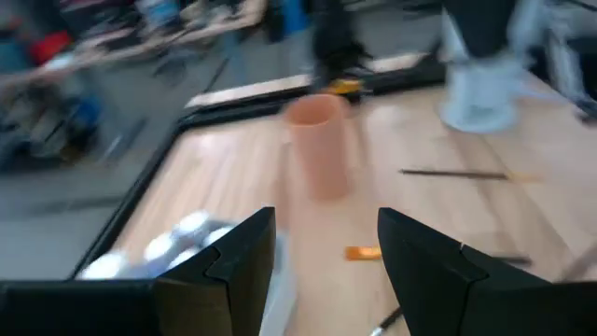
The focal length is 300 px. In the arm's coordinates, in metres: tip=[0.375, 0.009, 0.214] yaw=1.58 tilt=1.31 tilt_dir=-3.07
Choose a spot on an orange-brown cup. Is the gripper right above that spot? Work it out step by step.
Orange-brown cup: pixel (315, 113)
Where the gripper would land: below the picture
Offset right in the picture ~ -0.013 m
Offset up in the picture ~ 0.286 m
Picture right, in the arm's axes = (cos(yaw), sin(yaw)) = (cos(1.58), sin(1.58)) = (-0.009, 1.000)
Picture up, in the arm's axes = (-sin(yaw), cos(yaw)) = (-1.000, -0.009)
Move = offset right * picture right + offset up * picture up = -0.013 * (-0.009, 1.000) + 0.286 * (-1.000, -0.009) = (-0.286, -0.016) m
New position = tip + move = (0.375, 0.009) + (-0.286, -0.016) = (0.089, -0.007) m
Distance to move = sqrt((-0.286)**2 + (-0.016)**2) = 0.286 m
Lined up (within 0.02 m)? 0.286 >= 0.02, so no
